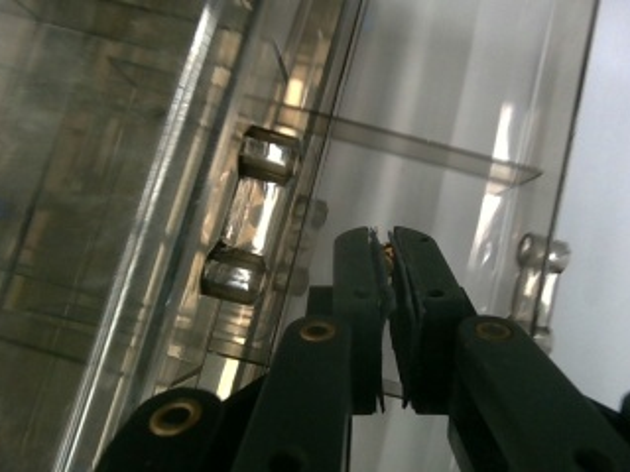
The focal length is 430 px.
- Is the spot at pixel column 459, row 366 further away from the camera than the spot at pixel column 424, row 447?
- no
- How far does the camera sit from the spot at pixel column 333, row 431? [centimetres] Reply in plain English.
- Depth: 5.2 centimeters.
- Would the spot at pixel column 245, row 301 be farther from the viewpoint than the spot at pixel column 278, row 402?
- yes
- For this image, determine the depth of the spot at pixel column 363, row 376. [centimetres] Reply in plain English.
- Somewhere near 7.5 centimeters.
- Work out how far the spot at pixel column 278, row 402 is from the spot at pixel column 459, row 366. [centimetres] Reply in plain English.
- Just about 3.1 centimeters.
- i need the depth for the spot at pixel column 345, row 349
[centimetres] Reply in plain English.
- 6.7 centimeters or so.
